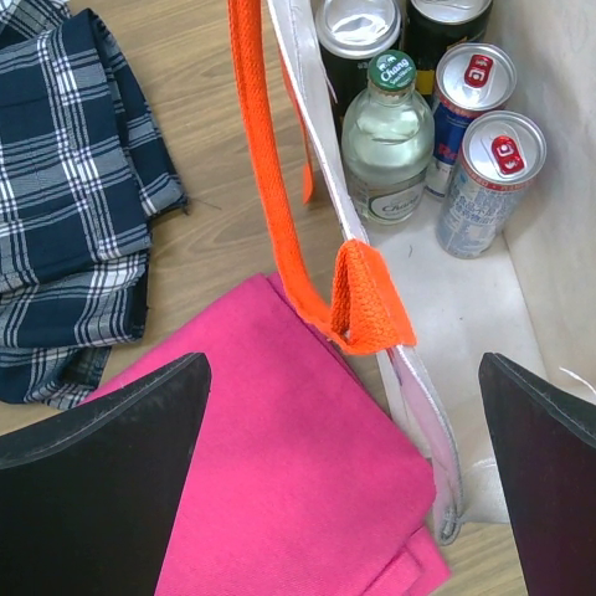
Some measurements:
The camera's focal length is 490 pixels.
[request] With a tolerance of 2 centimeters, is the gripper pointed at the green-capped bottle? Reply YES or NO.
[reply] NO
[request] need to line the fingers up with the red garment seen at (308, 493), which way, left or right?
[reply] Confirmed: left.
[request] Distance the end effector must still advance to come level with the green-capped bottle?
[reply] 19.6 centimeters.
[request] With 2.3 centimeters more along my pointing direction, would I still be short of the red garment? Reply YES or NO.
[reply] YES
[request] How big is the gap between the gripper tips and the orange handle seen at (366, 322)?
[reply] It's 1.7 centimeters.
